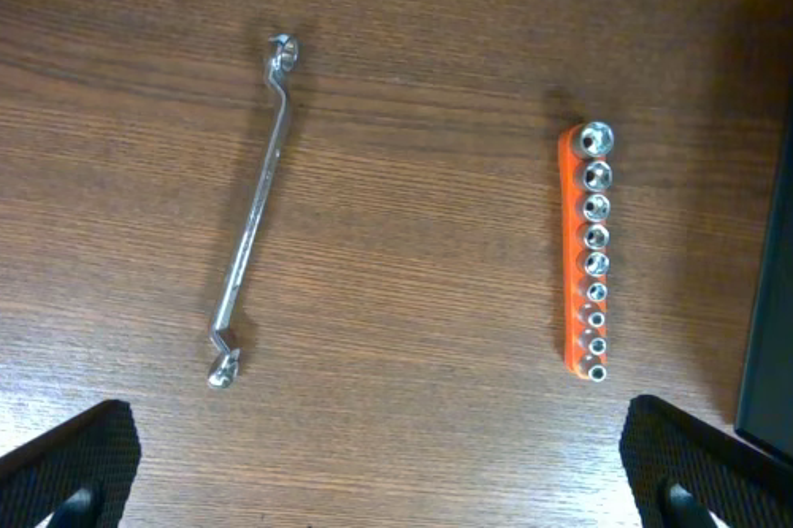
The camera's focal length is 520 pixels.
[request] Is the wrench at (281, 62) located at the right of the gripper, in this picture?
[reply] no
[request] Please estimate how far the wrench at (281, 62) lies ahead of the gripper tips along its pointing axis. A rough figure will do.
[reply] 17 centimeters
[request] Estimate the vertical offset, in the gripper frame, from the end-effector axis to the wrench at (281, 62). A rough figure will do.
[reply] up 4 centimeters
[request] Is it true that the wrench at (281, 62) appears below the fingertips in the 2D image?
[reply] no
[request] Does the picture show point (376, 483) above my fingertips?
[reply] no
